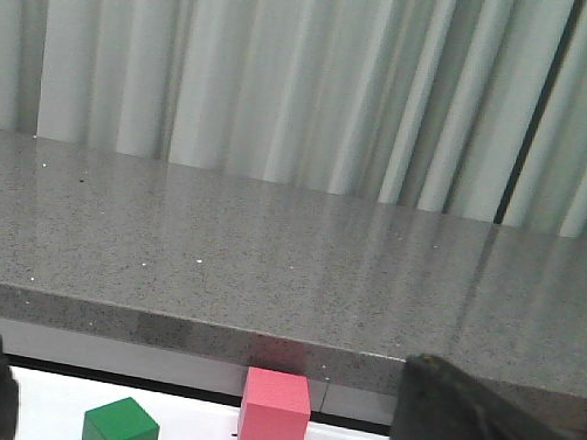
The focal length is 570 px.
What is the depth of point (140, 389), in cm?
62.0
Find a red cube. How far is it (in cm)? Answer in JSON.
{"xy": [274, 413], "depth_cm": 52.8}
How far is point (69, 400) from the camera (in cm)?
57.8
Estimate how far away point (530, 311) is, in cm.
76.0
